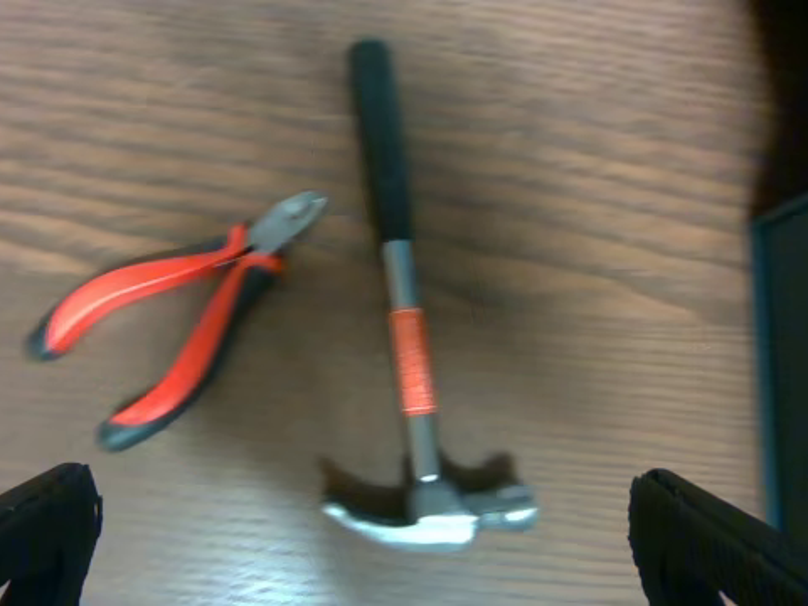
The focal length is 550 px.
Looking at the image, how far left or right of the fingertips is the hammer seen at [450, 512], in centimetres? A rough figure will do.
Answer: 3 centimetres right
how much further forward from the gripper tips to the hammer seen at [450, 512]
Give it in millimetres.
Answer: around 56 millimetres
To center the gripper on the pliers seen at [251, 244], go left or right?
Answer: left
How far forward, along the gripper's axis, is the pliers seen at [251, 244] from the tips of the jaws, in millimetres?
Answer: around 109 millimetres
